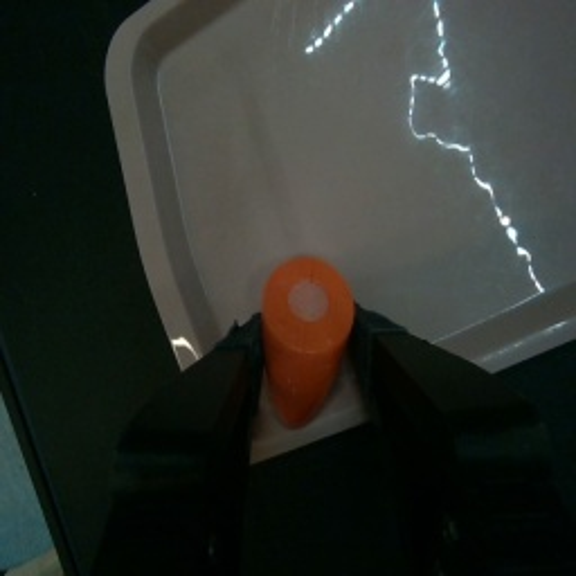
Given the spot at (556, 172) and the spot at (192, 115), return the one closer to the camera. Should be the spot at (556, 172).
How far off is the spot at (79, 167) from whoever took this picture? It's 18.1 centimeters away.
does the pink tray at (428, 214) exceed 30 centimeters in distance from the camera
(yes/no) no
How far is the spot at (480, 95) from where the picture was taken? Close to 14.2 centimeters.
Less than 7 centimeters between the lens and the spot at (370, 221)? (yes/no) no
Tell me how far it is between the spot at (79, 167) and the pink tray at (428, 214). Estimated: 17.1 centimeters.
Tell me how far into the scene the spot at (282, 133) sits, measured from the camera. The camera is 15.6 centimeters from the spot at (282, 133).
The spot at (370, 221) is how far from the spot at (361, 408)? About 5.9 centimeters, straight-line.
